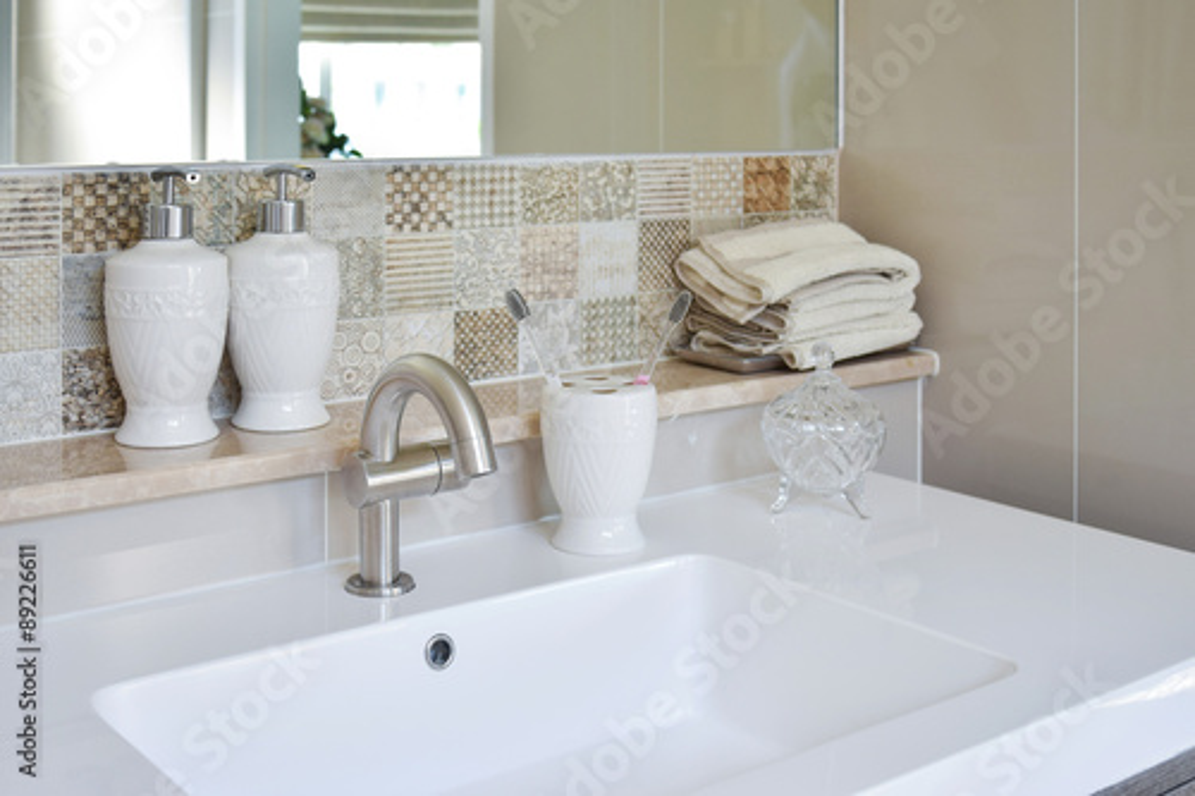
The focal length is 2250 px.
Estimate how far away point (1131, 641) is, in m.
1.344
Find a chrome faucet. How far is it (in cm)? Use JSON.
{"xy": [409, 464], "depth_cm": 139.4}
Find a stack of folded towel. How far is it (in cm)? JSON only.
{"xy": [799, 292], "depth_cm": 165.9}
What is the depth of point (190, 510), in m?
1.398
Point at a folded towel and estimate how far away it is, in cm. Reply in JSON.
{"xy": [797, 276], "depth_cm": 164.7}
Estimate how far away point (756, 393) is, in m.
1.645
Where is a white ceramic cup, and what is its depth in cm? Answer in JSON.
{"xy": [598, 460], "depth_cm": 147.4}
